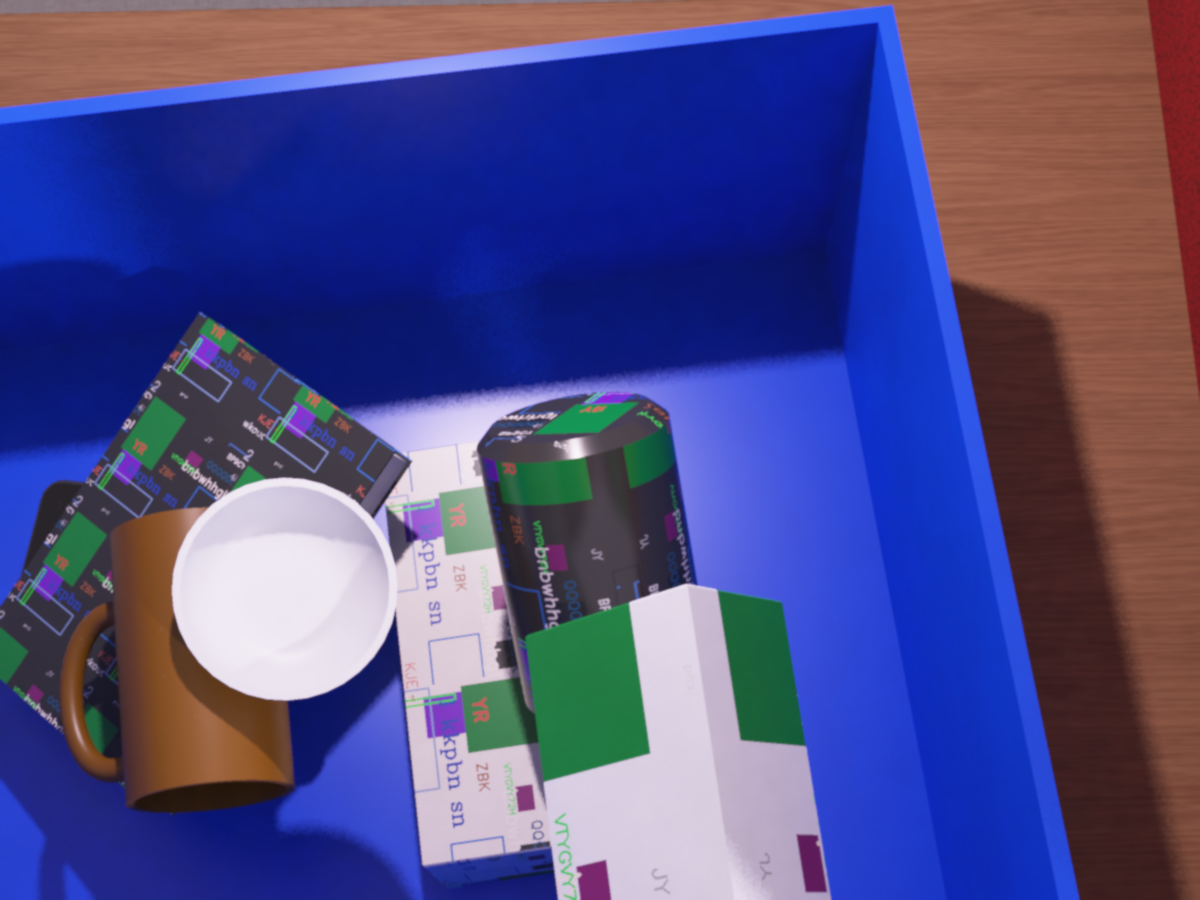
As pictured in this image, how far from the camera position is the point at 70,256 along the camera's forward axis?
97.7 cm

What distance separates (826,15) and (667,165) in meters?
0.122

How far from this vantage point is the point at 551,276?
3.501 feet

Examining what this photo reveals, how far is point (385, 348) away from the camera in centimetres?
106.3

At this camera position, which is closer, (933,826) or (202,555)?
(202,555)

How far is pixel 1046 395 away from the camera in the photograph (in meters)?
1.059

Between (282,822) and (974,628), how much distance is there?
1.116 ft

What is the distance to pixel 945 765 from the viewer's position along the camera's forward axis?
934mm

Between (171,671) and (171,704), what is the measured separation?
0.013m

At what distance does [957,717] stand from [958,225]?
0.301 meters

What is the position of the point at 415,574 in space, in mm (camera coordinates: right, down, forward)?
(-82, 55, 952)

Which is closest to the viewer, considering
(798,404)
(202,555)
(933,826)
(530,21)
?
(202,555)

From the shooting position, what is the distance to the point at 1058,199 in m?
1.096

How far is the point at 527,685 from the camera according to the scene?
2.879 ft

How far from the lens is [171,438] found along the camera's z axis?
3.126 ft

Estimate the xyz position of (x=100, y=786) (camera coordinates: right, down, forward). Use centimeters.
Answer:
(-23.0, 15.5, 98.7)

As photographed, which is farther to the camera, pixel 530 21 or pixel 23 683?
pixel 530 21
